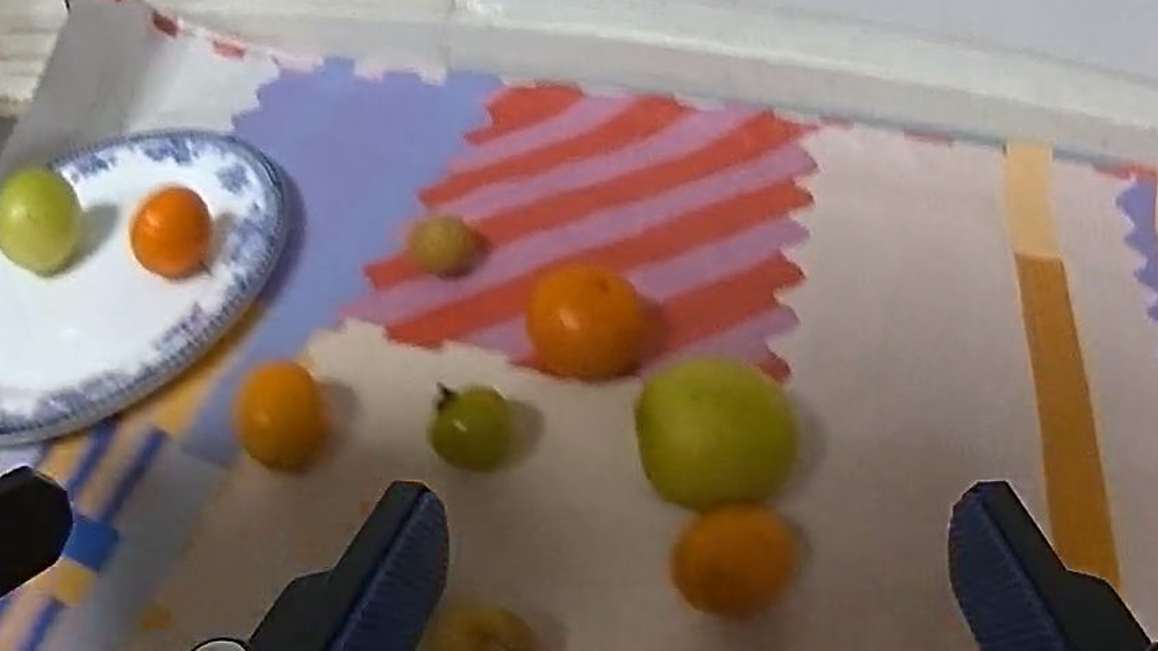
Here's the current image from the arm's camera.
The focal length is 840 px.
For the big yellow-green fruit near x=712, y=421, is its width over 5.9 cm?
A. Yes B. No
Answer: B
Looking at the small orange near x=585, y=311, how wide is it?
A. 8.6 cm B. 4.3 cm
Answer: B
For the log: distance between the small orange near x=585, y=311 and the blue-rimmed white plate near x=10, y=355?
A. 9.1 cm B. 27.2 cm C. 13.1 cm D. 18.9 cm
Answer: B
